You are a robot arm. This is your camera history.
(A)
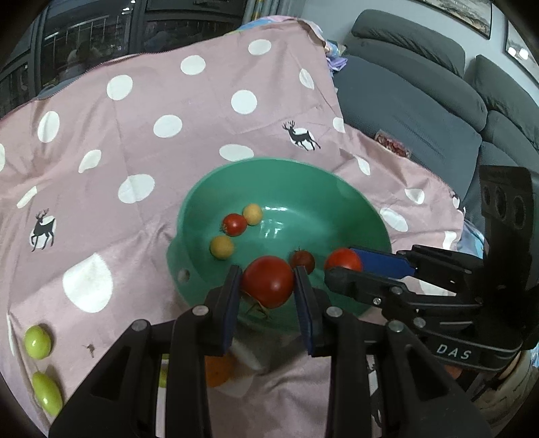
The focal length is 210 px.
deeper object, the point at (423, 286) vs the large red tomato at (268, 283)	The point at (423, 286).
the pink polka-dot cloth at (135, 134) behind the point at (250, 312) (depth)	9.3 inches.
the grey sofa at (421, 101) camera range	20.0 inches.
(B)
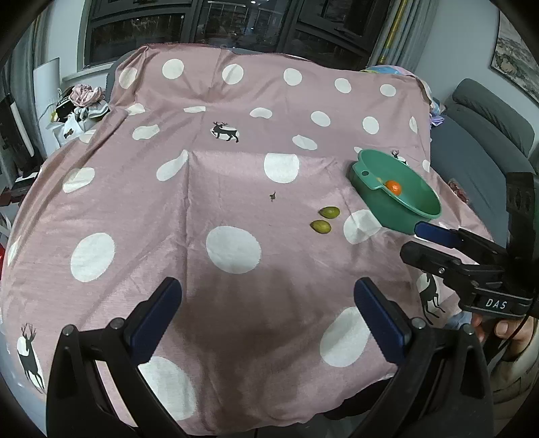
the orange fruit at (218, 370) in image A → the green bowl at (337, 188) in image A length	9.4 inches.
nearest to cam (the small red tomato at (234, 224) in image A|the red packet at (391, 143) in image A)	The small red tomato.
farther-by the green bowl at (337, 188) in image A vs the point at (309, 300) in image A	6.6 inches.
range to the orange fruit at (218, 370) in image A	4.9 inches.
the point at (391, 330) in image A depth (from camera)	2.4 inches.
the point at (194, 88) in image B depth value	19.7 inches.
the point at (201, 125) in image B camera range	17.1 inches.
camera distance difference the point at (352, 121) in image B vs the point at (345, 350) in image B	18.0 inches.
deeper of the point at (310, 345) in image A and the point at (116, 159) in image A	The point at (116, 159) in image A.
